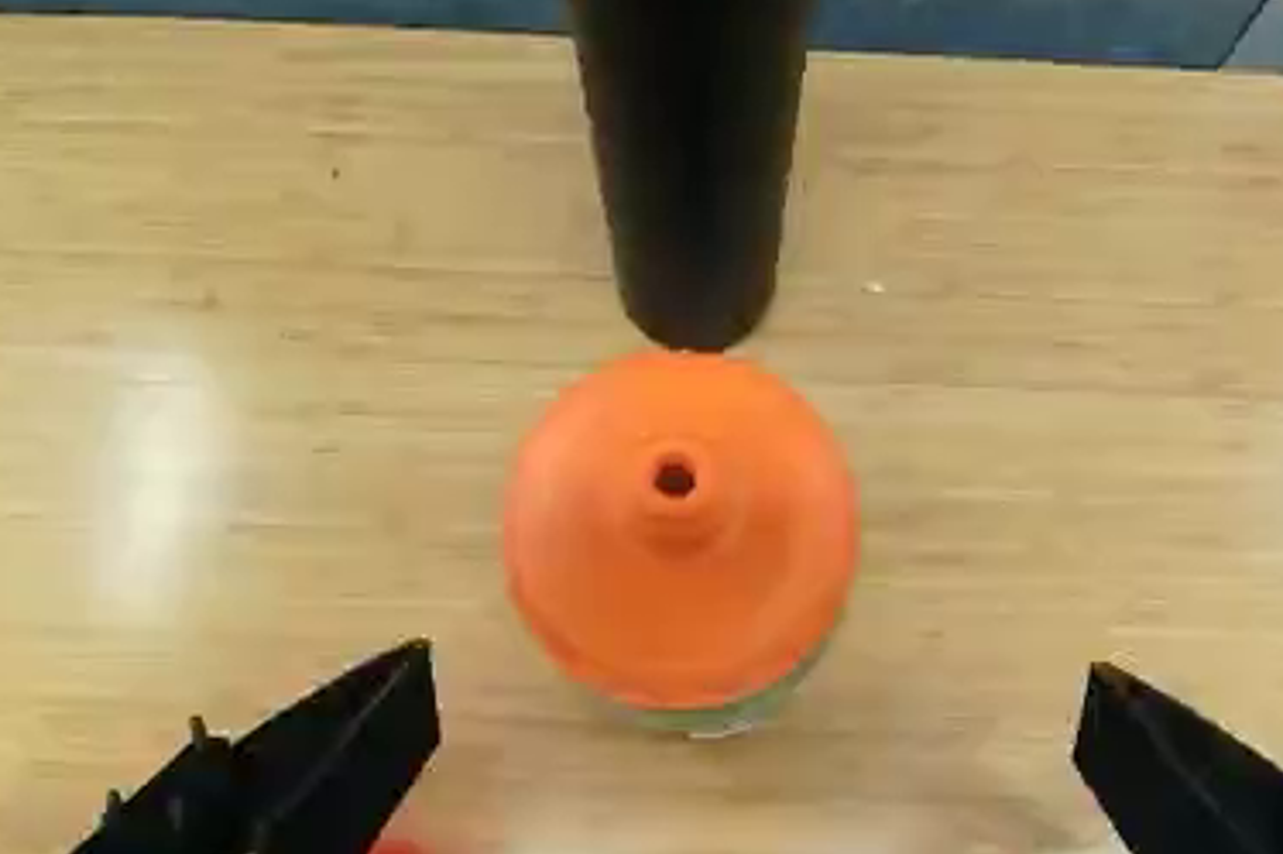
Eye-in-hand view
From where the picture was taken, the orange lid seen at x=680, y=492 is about 14.4 centimetres away.
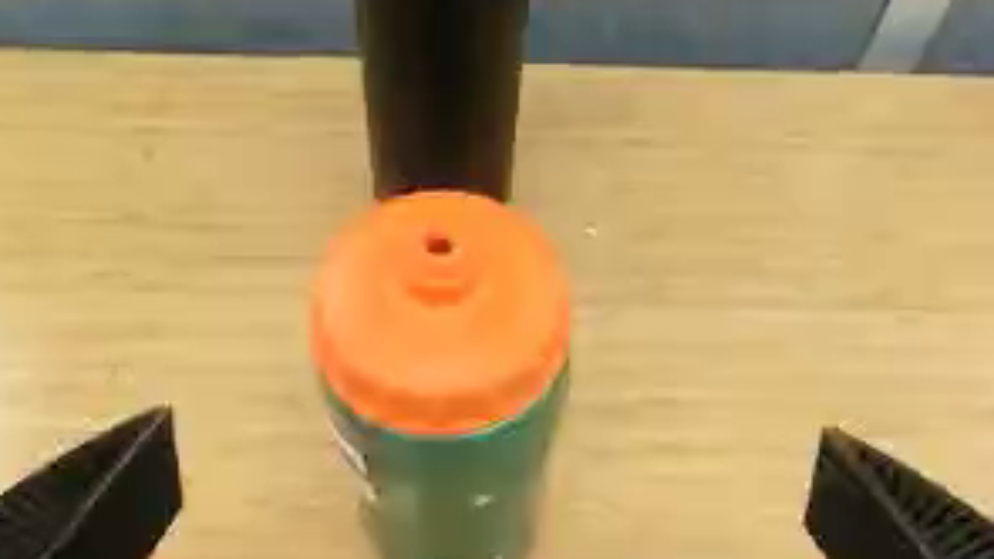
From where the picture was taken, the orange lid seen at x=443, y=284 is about 19.4 centimetres away.
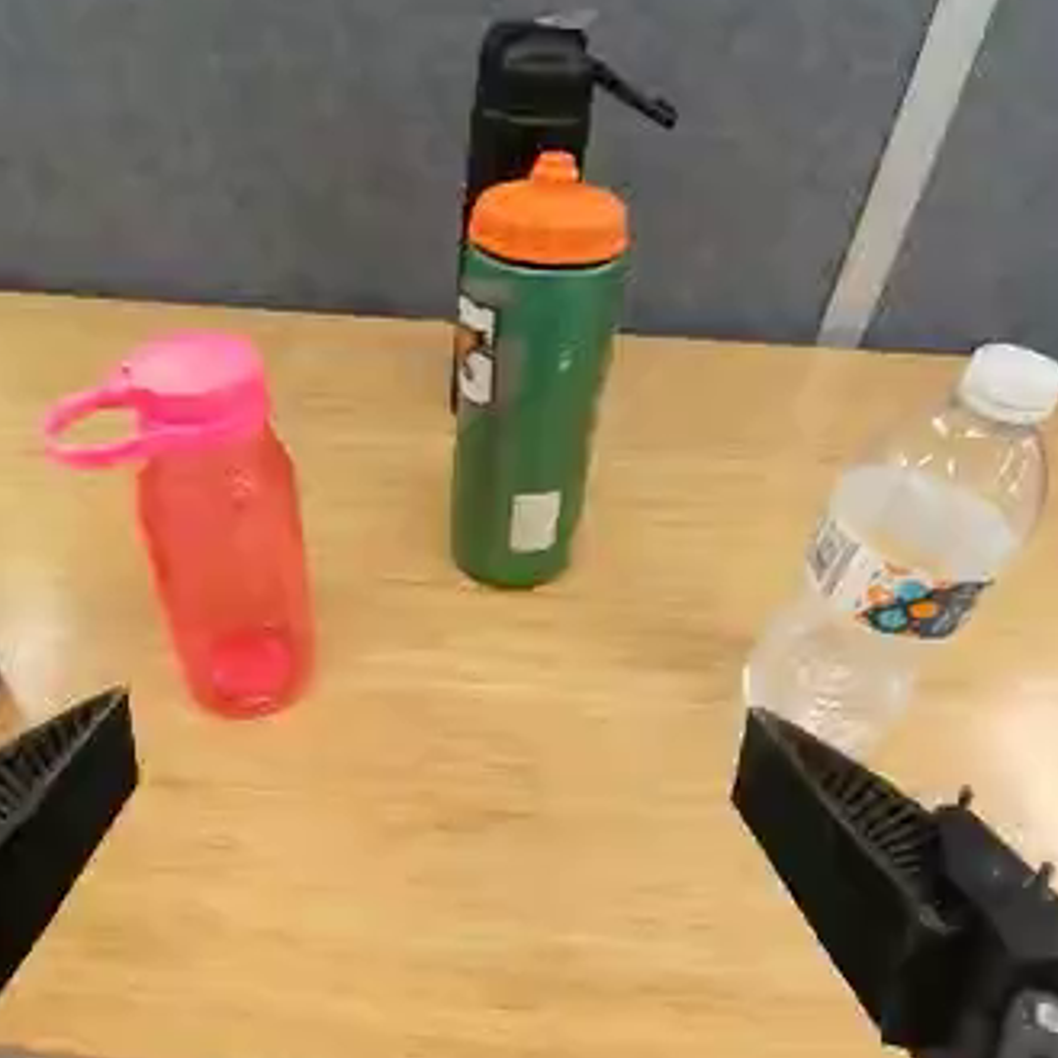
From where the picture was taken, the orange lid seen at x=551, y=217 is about 31.4 centimetres away.
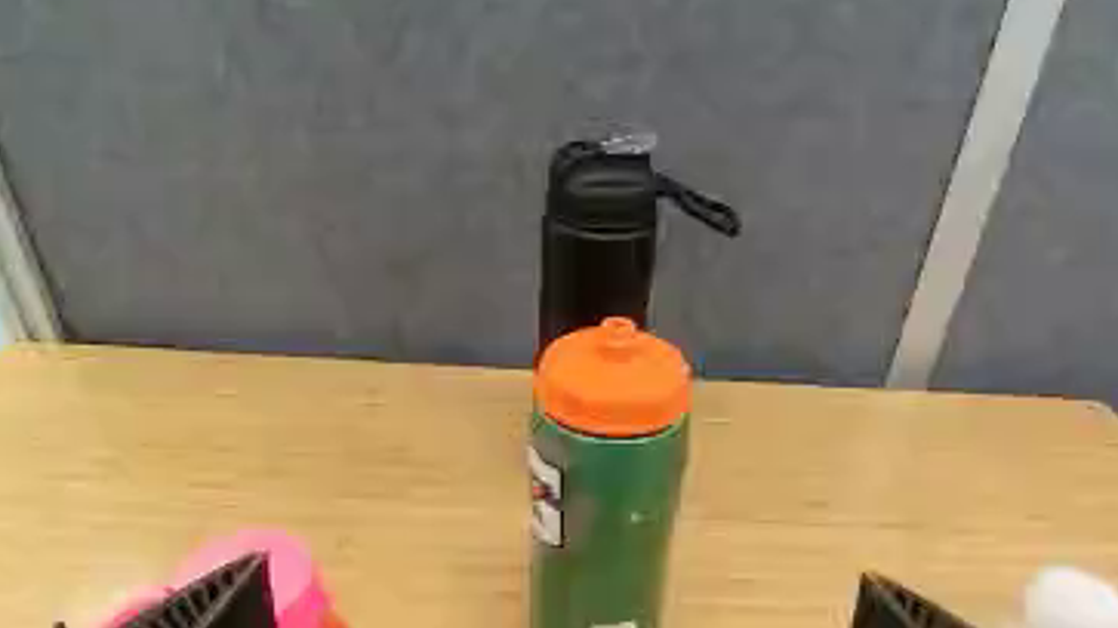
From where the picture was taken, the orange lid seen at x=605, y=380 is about 30.7 centimetres away.
